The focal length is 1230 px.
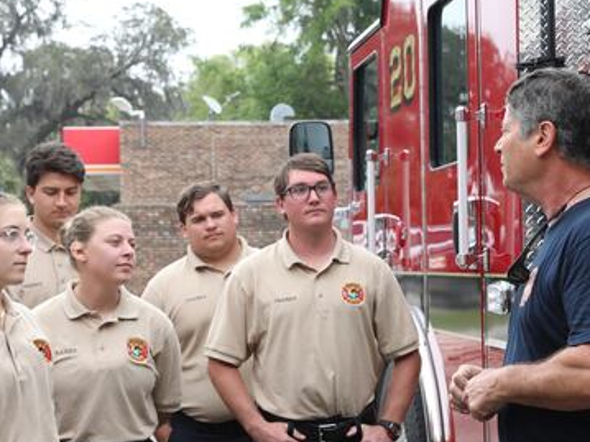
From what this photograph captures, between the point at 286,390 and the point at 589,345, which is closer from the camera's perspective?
the point at 589,345

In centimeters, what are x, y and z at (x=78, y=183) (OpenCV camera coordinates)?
(-95, -17, 546)

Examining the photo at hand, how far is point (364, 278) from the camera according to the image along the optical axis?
430 cm

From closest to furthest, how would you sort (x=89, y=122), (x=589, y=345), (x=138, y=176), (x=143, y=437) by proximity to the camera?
(x=589, y=345)
(x=143, y=437)
(x=138, y=176)
(x=89, y=122)

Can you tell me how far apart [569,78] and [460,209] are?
4.55ft

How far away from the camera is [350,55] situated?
679 cm

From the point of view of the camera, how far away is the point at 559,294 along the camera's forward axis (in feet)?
9.33

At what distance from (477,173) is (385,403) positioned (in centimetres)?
89

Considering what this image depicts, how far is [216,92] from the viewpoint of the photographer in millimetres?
46513

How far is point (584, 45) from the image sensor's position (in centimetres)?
384

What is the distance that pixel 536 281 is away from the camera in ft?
9.55

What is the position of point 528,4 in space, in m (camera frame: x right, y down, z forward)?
(0.77, -0.71, 4.04)

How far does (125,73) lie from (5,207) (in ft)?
166

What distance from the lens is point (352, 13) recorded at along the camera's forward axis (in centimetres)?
3875

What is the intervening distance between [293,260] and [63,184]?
4.90ft

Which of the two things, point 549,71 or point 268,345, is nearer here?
point 549,71

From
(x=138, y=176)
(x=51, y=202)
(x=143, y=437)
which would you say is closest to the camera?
(x=143, y=437)

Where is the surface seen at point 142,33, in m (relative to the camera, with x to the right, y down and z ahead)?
(-6.63, -8.14, 54.03)

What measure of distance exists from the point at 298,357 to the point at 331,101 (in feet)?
116

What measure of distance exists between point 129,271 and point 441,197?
148cm

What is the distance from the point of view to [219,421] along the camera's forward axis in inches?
179

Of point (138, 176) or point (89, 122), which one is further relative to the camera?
point (89, 122)

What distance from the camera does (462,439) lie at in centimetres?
454
